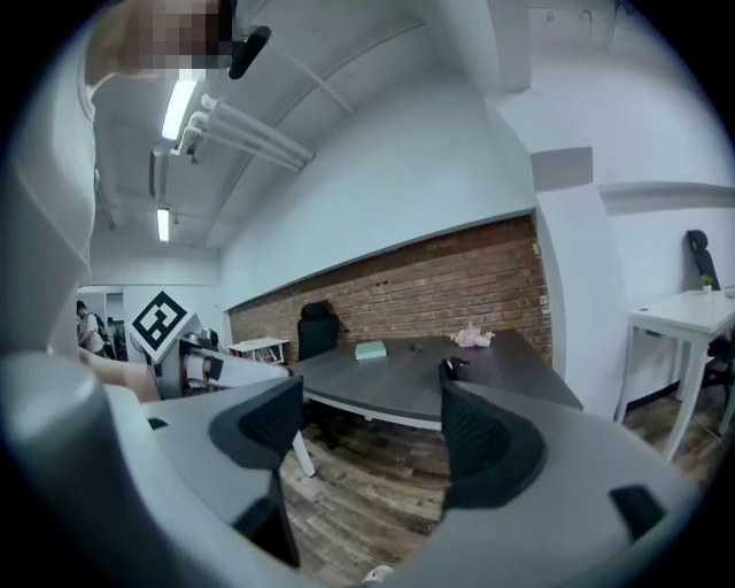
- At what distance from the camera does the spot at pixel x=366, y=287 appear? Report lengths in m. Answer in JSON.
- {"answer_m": 1.42}
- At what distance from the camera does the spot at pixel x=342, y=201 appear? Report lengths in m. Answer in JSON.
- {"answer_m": 1.39}
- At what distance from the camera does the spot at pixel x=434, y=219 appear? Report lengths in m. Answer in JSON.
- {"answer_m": 0.99}
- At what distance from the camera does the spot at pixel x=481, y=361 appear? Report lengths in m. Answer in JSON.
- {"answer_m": 0.58}
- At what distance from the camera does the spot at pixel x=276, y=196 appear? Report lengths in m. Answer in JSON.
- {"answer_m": 2.04}
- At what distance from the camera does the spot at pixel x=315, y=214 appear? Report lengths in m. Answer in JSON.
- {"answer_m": 1.58}
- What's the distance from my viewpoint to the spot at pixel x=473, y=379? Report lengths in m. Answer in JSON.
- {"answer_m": 0.47}
